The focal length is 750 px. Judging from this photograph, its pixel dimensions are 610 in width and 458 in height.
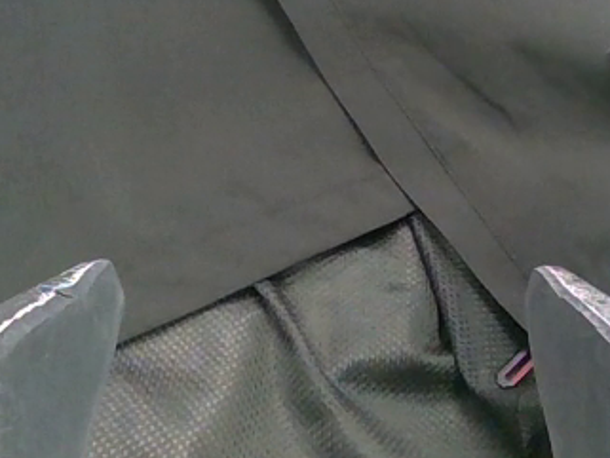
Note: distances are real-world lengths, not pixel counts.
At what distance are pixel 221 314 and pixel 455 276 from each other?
4.03 inches

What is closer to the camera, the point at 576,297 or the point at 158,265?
the point at 576,297

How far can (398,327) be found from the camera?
31.5cm

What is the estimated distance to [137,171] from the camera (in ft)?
1.033

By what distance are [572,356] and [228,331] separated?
195 mm

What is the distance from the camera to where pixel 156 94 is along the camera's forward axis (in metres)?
0.330

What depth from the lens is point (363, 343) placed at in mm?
308

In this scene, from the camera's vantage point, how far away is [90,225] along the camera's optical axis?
0.998 ft

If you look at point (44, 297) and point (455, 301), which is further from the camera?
point (455, 301)

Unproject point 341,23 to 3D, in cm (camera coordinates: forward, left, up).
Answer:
(35.7, -1.8, 9.9)

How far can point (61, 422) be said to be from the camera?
0.127m

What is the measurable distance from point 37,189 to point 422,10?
196 mm

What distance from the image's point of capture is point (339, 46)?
0.354 metres

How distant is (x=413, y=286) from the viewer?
32.3cm

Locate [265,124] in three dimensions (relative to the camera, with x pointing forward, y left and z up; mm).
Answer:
(334, 17, 47)

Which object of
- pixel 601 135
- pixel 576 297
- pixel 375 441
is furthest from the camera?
pixel 601 135

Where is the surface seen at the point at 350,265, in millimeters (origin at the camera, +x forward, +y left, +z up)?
(322, -20, -15)

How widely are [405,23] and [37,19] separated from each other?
17.1 centimetres

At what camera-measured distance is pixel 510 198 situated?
33.4 cm

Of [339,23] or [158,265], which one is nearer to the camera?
[158,265]

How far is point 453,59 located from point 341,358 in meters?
0.153

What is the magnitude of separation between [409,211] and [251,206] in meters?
0.071

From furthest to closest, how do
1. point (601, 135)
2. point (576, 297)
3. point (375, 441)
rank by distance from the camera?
point (601, 135) → point (375, 441) → point (576, 297)
